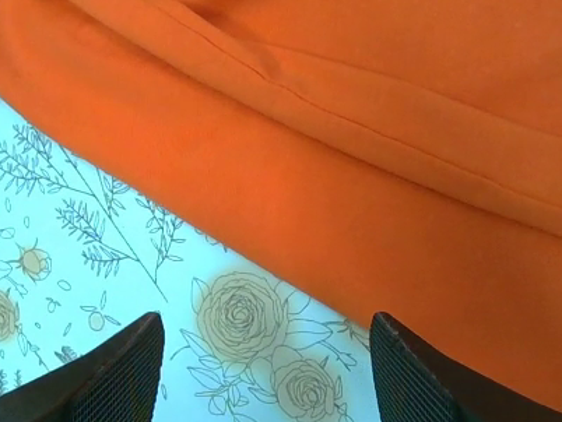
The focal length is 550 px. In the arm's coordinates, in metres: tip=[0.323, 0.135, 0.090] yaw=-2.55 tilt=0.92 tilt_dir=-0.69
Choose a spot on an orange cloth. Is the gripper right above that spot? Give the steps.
Orange cloth: at (442, 116)
Going straight down, the gripper lands at: (333, 302)
Gap right in the image ≈ 0.042 m
Gap up in the image ≈ 0.069 m
Image right, in the arm's axes = (cos(yaw), sin(yaw)) = (cos(-2.55), sin(-2.55)) = (-0.830, -0.558)
Image up, in the arm's axes = (-sin(yaw), cos(yaw)) = (0.558, -0.830)
Move = gap right * image right + gap up * image up = 0.042 * (-0.830, -0.558) + 0.069 * (0.558, -0.830) = (0.004, -0.081) m
New position = tip + move = (0.323, 0.135) + (0.004, -0.081) = (0.327, 0.054) m
Length of the move = sqrt(0.004^2 + (-0.081)^2) = 0.081 m
Lined up (within 0.02 m)? 0.081 >= 0.02, so no
